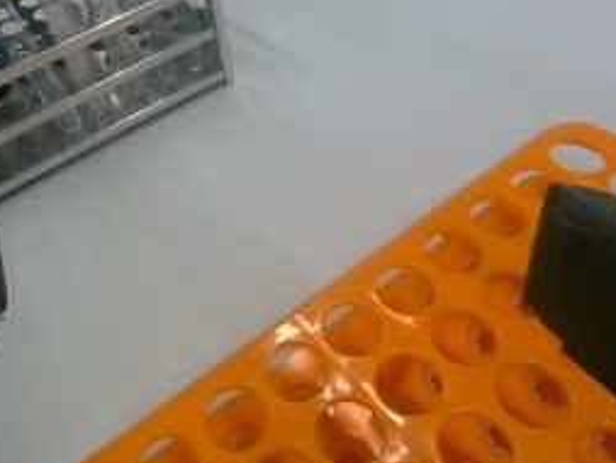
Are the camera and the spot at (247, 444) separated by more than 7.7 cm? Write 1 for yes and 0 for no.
1

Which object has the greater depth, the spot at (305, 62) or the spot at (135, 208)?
the spot at (305, 62)

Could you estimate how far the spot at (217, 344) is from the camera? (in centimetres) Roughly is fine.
~22 cm

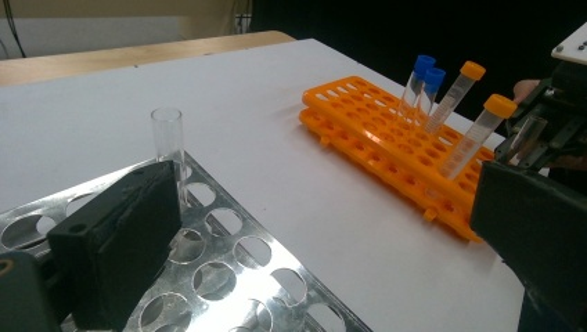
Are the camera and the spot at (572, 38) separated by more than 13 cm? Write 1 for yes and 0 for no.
1

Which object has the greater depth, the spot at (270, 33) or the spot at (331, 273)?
the spot at (270, 33)

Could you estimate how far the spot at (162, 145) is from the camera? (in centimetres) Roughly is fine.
~16 cm

